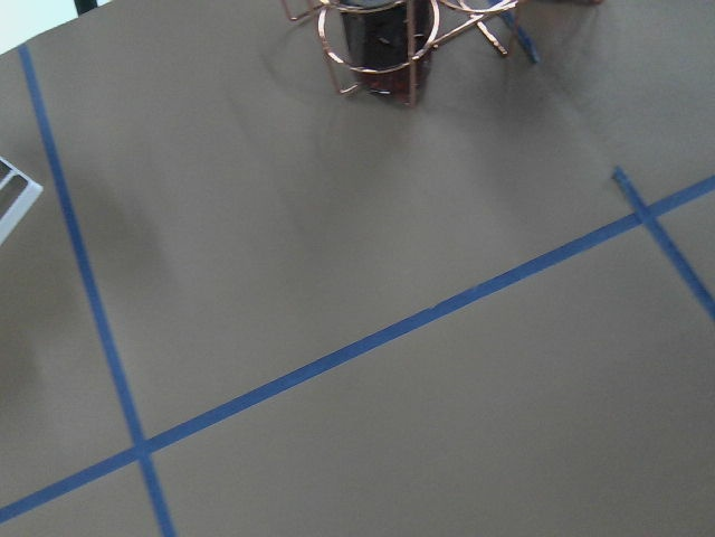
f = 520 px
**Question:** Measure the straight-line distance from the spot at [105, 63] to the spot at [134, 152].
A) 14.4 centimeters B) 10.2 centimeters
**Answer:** B

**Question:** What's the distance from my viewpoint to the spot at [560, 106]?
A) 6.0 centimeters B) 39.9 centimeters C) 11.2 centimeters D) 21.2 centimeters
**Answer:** B

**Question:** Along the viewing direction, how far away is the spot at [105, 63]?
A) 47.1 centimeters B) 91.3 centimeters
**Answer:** A

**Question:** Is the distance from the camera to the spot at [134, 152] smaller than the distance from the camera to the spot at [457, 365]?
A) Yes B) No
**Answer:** B

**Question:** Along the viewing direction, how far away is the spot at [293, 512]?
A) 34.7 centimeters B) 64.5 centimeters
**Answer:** A

